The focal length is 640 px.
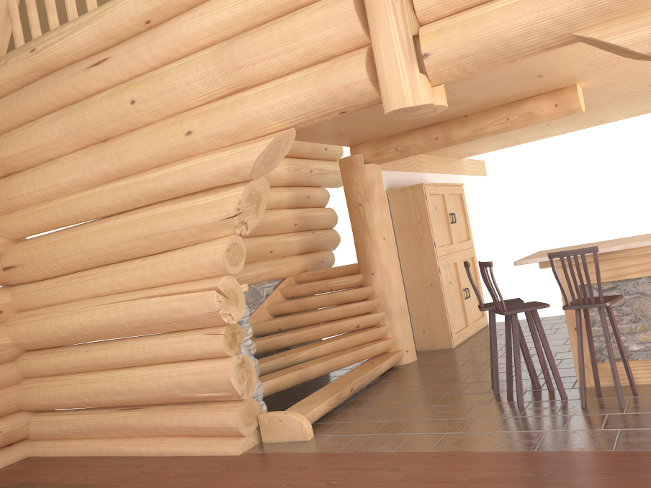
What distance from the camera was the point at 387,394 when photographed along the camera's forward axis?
23.0ft

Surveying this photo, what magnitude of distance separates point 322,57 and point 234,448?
3519 mm

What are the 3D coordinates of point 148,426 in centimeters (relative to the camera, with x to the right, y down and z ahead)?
(-176, 182, 637)

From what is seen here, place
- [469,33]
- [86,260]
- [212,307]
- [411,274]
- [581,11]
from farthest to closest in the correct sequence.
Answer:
[411,274]
[86,260]
[212,307]
[469,33]
[581,11]

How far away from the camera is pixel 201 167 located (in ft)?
19.0

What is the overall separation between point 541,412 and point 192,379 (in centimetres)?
313

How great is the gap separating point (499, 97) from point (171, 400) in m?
4.82

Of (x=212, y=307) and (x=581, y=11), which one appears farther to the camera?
(x=212, y=307)

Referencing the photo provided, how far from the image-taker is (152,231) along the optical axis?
20.4 ft

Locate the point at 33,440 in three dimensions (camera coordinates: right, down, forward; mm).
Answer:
(-3394, 2282, 7426)

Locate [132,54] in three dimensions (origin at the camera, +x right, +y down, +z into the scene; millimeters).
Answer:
(-1834, -1806, 6138)

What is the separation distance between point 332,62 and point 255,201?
59.9 inches

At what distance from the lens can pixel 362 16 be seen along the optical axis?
16.2ft

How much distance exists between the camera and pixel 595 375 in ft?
18.1

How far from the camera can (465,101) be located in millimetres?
7091

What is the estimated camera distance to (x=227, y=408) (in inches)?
233

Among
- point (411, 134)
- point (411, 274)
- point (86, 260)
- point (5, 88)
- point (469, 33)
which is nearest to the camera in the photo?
point (469, 33)

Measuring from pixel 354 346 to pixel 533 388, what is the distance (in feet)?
8.76

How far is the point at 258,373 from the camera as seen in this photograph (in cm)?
623

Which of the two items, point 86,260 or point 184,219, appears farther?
point 86,260

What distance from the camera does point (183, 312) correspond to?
234 inches

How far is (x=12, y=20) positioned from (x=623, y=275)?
271 inches
